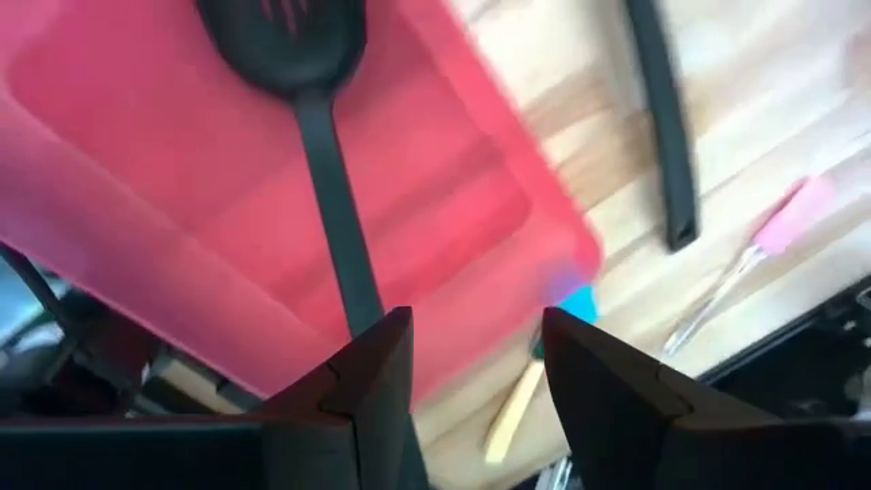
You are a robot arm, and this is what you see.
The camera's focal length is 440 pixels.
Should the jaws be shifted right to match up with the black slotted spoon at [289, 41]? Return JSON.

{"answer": false}

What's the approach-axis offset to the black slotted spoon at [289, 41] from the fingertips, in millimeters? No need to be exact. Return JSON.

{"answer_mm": 118}

